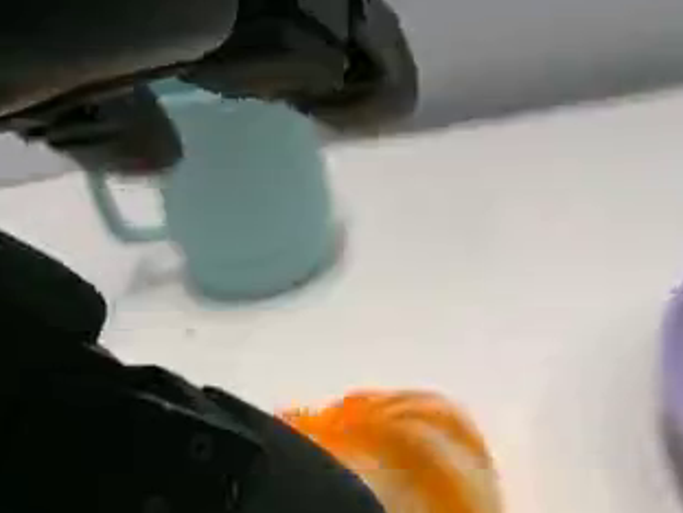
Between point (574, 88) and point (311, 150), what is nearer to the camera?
point (311, 150)

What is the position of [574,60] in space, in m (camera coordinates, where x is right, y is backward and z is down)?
(0.119, -0.459, -0.101)

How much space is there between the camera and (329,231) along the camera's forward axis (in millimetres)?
351

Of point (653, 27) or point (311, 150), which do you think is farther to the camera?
point (653, 27)

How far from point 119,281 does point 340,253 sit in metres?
0.10

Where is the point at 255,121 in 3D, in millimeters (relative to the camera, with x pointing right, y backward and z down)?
(-31, -304, -48)

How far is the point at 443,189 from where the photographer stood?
1.237ft

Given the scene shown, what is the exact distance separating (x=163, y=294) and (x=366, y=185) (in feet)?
0.34

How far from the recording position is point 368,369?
11.28 inches

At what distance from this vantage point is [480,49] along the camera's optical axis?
45.6 cm

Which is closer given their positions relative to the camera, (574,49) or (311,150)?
(311,150)

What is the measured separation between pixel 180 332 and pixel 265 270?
0.04 m

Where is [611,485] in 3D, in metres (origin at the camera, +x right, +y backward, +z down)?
(0.068, -0.227, 0.059)

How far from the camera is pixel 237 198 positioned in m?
0.32

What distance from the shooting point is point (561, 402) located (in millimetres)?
256

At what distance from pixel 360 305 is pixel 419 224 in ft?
0.18

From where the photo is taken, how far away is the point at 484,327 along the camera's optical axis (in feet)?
0.96

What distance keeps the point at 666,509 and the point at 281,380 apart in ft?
0.41

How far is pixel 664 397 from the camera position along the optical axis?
23.2 centimetres

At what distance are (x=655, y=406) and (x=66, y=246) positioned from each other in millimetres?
272

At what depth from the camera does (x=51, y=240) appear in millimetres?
411
